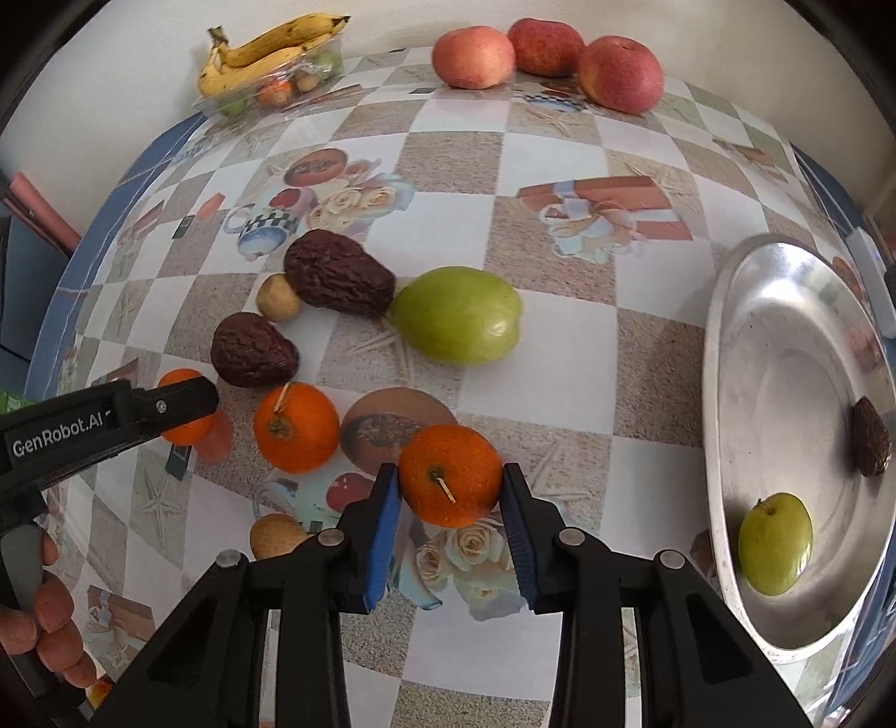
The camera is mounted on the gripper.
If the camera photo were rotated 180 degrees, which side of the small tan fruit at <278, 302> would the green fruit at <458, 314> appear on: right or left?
left
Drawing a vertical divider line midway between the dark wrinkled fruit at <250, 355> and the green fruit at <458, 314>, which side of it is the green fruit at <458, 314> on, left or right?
right
